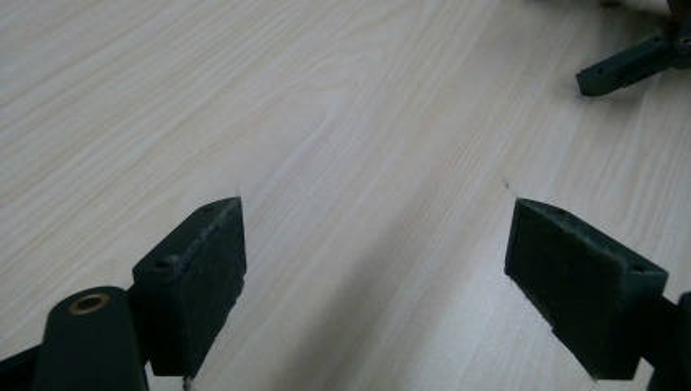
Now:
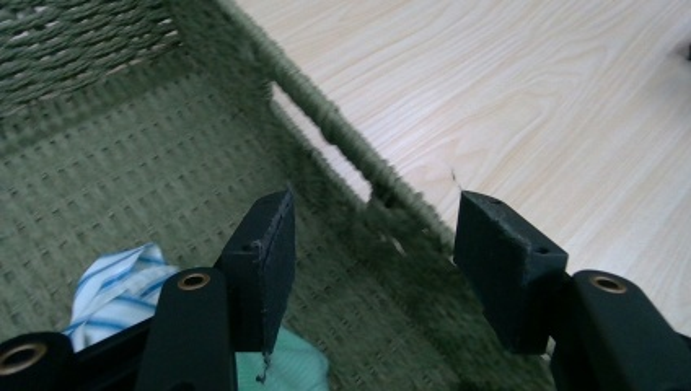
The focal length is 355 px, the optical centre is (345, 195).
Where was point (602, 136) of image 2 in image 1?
[419, 131]
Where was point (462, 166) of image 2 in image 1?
hidden
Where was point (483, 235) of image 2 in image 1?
on the gripper
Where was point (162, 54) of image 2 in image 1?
out of view
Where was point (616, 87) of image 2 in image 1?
[438, 52]
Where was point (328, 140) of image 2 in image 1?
moved
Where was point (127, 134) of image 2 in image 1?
out of view
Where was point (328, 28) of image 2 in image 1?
out of view
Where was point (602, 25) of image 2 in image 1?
out of view
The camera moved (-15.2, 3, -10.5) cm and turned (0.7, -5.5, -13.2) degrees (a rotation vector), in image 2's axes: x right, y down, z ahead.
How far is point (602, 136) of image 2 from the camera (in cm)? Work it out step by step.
In image 1: (419, 131)
Lens distortion: small
Corrected for the turn = (419, 131) rotated by (-0.7, 5.5, 13.2) degrees = (468, 157)
Disparity in x = 468 - 602 = -134 px
Pixels from centre = 468 - 345 = 123 px
Depth = (focal length · move right - pixels from centre · move ahead) / disparity = (355 · (-15.2) - 123 · (-10.5)) / (-134) = (-5396 - (-1291.5)) / (-134) = -4104.5 / (-134) = 30.6 cm
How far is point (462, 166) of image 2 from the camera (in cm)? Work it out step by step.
In image 1: hidden, so can't triangulate
Estimated depth ≈ 27.5 cm
